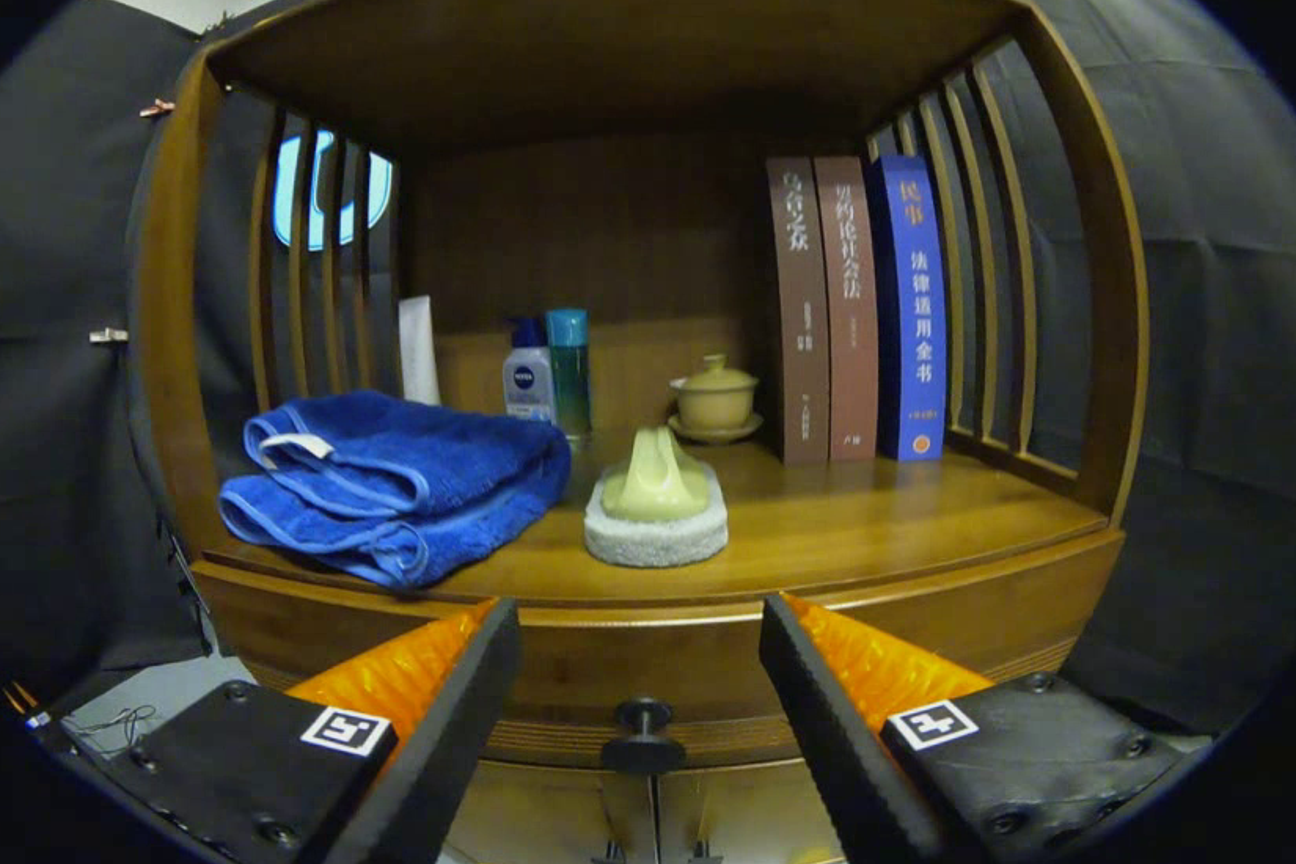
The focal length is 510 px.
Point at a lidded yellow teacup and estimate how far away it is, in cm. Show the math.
Position in the image: (715, 398)
Edge pixels: (673, 398), (753, 398)
Apparent span = 753 - 673 = 80 px
Physical span ≈ 6.9 cm
Distance from the camera = focal length * physical span / apparent span = 510 * 6.9 / 80 = 44.0 cm
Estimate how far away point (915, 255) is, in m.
0.324
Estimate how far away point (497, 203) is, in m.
0.505
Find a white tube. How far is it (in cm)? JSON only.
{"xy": [418, 349], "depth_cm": 44.8}
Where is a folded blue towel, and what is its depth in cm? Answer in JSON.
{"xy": [391, 484], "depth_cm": 23.5}
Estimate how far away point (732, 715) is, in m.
0.184
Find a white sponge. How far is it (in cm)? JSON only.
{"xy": [654, 500], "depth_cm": 23.7}
